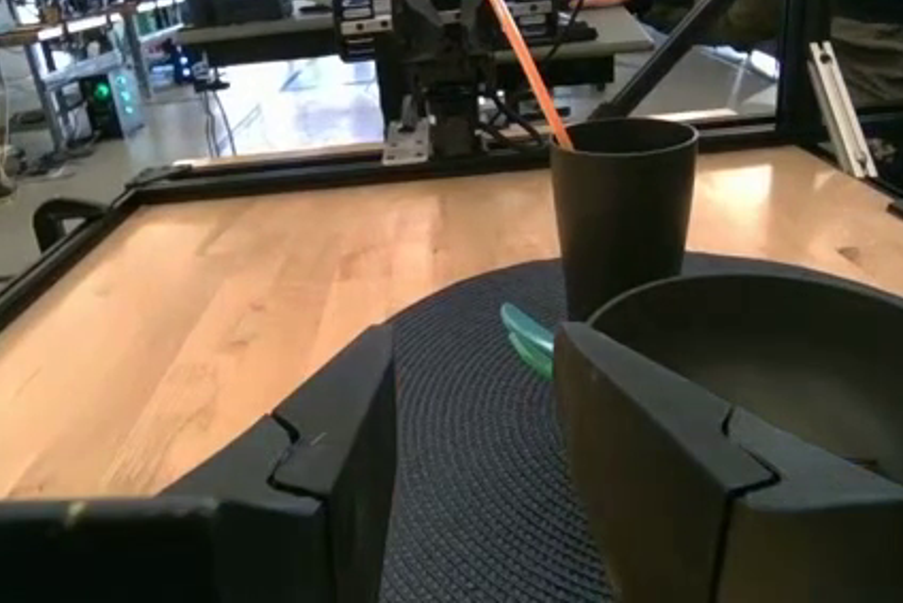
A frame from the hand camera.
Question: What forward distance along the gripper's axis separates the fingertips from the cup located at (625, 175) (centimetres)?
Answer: 22.9 centimetres

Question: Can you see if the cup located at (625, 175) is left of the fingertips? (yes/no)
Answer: no

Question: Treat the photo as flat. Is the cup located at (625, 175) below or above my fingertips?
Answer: above

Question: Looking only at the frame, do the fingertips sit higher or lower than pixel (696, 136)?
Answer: lower

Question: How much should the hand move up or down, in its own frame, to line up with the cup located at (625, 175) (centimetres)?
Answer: down by 3.6 centimetres

